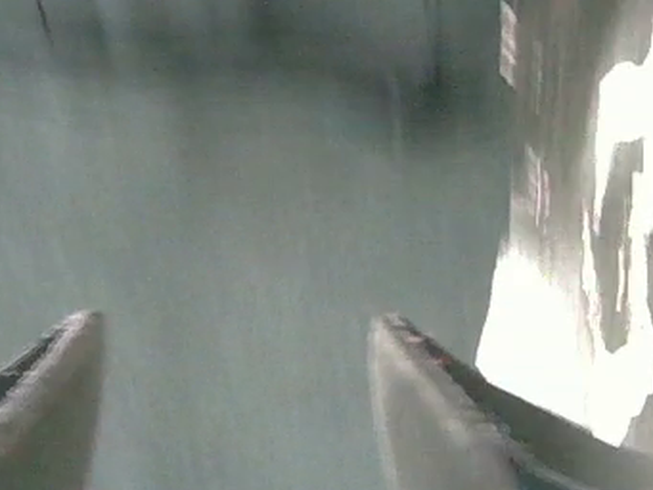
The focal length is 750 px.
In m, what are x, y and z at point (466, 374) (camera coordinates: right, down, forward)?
(0.020, 0.019, 0.113)

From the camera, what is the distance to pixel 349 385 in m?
0.26

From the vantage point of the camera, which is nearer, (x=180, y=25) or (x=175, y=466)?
(x=180, y=25)

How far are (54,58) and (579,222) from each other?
175mm

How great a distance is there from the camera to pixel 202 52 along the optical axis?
9.14 inches

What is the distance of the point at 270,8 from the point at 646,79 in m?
0.11

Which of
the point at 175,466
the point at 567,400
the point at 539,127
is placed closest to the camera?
the point at 539,127

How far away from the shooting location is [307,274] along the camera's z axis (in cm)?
25.0

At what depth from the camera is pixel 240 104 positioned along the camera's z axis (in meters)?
0.24

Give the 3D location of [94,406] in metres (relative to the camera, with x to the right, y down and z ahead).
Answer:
(-0.045, 0.031, 0.142)

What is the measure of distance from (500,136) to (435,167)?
0.81 inches

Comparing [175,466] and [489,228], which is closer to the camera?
[489,228]

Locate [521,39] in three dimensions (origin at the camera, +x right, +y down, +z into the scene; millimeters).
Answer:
(53, -57, 213)

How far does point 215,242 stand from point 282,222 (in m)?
0.03

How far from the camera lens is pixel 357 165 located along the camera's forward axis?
235mm

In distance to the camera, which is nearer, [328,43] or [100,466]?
[328,43]

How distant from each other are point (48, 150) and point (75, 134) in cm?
1.3

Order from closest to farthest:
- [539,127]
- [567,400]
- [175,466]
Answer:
[539,127] < [567,400] < [175,466]

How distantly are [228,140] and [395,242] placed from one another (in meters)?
0.06

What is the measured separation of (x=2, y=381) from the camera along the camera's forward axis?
10.3 cm

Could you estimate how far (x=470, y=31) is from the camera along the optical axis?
215 millimetres

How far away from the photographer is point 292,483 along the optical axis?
0.28 metres

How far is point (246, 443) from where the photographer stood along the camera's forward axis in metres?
0.28
